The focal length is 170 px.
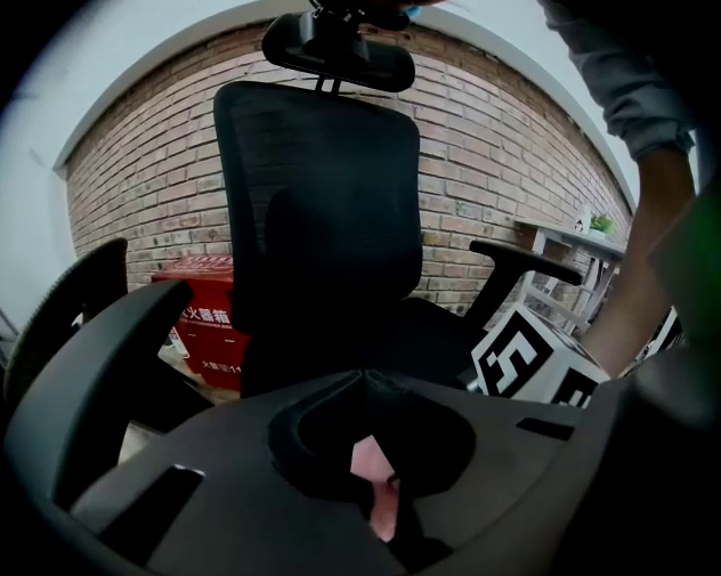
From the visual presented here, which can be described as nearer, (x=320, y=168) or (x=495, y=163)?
(x=320, y=168)

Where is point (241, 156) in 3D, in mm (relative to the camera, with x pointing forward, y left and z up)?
(244, 231, 254)

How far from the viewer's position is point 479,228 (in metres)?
0.581

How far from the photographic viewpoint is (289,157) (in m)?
0.287

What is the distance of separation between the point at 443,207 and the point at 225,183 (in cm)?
62.2

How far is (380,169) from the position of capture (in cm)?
37.7

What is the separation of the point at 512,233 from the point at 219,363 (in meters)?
1.313

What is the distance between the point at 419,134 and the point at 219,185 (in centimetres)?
67.4

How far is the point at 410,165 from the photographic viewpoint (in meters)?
0.411

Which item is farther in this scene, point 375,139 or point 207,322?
point 207,322

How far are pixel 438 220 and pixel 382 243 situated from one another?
29.9 cm

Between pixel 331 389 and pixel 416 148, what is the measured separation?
59.9 cm

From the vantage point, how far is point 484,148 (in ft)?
1.467

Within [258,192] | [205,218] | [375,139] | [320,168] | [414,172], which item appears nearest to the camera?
[258,192]

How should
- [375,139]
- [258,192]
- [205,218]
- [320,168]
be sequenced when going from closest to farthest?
[258,192] < [320,168] < [375,139] < [205,218]

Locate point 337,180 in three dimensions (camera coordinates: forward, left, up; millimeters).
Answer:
(338, 51, 235)

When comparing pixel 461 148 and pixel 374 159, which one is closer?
pixel 374 159

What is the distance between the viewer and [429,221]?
22.03 inches

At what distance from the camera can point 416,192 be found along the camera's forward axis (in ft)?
1.414

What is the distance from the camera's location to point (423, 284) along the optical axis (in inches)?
26.12

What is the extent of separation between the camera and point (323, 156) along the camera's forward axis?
0.316m

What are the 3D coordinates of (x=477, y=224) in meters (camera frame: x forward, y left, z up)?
(0.572, -0.455, 0.249)

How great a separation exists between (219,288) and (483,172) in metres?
0.934
